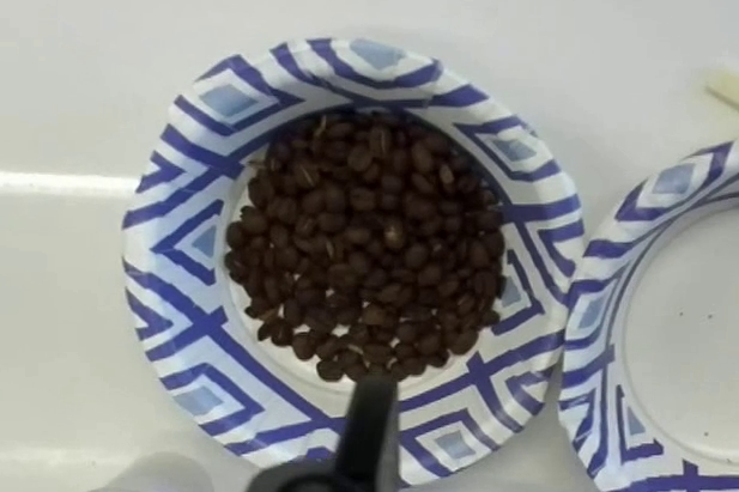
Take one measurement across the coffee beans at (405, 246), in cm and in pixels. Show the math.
True size ~ 9.7 cm
Opposite edges: (228, 246), (504, 246)
Size in the image = 504 - 228 = 276 px
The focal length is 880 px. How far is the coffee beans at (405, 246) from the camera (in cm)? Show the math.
Distance = focal length * true size / size in the image = 880 * 9.7 / 276 = 30.9 cm
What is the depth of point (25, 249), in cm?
31.7
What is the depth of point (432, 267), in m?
0.31
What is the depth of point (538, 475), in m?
0.34
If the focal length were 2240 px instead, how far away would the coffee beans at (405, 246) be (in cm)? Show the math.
Distance = focal length * true size / size in the image = 2240 * 9.7 / 276 = 78.7 cm
